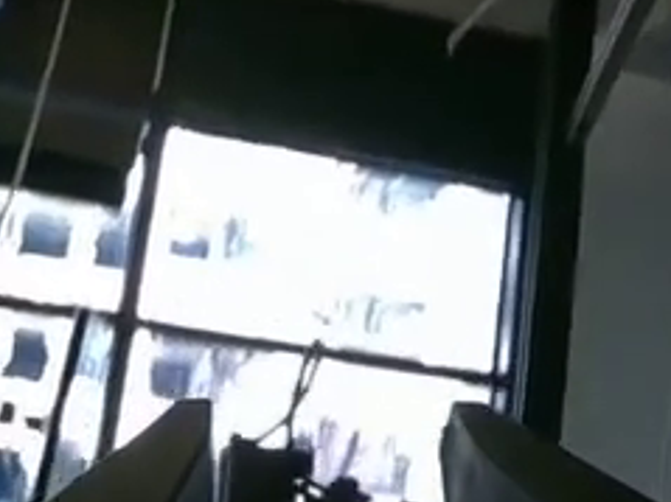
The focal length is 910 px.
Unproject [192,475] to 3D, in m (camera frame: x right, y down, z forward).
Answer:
(-0.013, 0.021, 0.082)

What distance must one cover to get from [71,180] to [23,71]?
0.463m

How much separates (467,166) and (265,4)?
3.659ft

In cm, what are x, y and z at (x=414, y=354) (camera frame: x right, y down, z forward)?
(32.7, 44.7, 394.3)

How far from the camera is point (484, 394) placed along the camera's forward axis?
4.009 metres

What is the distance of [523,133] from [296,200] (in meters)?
1.083

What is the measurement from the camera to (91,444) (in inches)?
136.69

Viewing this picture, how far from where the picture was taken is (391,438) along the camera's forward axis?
386.7 centimetres

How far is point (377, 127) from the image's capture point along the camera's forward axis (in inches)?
154.74

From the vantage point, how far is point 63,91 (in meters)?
3.569

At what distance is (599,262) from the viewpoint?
146.69 inches

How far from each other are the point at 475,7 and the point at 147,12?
1.365 meters

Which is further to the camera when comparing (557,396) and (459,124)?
(459,124)

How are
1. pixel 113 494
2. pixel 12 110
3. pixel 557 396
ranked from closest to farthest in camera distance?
pixel 113 494 < pixel 557 396 < pixel 12 110

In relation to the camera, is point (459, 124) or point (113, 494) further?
point (459, 124)

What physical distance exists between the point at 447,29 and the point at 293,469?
141.57 inches

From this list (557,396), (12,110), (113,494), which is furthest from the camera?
(12,110)

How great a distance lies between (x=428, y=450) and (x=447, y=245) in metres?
0.889

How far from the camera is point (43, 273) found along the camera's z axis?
347.4 cm

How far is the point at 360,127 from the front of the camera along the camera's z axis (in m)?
3.907

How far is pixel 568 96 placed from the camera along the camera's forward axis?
2.984ft

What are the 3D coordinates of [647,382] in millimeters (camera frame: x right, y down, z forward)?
(1224, 525, 3709)
